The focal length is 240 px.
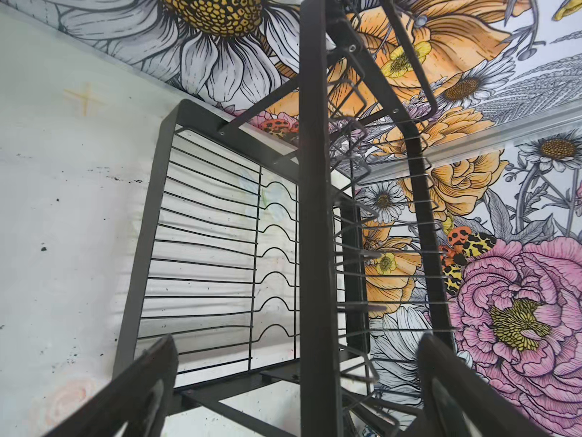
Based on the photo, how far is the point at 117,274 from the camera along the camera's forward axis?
0.842 ft

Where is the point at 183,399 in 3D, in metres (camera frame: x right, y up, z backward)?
(-0.101, -0.159, -0.239)

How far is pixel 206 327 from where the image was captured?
1.028ft

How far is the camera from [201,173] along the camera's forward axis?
0.32 meters

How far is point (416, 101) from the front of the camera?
1.378 ft

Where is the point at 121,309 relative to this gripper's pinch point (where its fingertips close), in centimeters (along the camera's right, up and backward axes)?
(-17.1, -3.7, -15.9)

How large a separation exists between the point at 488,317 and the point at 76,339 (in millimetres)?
695

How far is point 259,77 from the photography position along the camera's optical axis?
34.5 centimetres

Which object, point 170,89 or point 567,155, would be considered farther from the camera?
point 567,155

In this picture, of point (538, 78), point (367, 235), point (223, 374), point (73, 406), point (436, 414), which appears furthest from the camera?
point (367, 235)

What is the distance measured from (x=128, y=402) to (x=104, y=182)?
0.25 m

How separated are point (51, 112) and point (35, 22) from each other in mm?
91

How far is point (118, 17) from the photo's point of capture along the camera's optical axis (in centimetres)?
25.4

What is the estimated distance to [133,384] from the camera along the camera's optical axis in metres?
0.07

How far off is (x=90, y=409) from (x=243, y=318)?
0.990 ft

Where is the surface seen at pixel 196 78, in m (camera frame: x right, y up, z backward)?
(-0.132, 0.183, -0.341)

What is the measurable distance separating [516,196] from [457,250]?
0.16 meters

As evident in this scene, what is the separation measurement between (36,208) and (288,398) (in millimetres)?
391

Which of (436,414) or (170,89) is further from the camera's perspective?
(170,89)

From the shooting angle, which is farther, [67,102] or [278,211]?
[278,211]

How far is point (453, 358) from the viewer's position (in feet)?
0.26

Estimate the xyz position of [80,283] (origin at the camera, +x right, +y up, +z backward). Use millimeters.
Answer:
(-194, -56, -234)

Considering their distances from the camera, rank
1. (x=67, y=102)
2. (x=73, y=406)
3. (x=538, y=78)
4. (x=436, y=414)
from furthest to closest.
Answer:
(x=538, y=78) → (x=67, y=102) → (x=73, y=406) → (x=436, y=414)

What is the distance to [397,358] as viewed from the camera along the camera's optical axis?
0.65 m

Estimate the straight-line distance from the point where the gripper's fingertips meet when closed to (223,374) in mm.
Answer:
279

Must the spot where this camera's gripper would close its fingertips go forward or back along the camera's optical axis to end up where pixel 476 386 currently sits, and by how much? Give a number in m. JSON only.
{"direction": "back", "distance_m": 0.026}

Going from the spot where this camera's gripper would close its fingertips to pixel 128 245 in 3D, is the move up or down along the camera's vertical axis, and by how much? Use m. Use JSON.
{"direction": "up", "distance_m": 0.021}
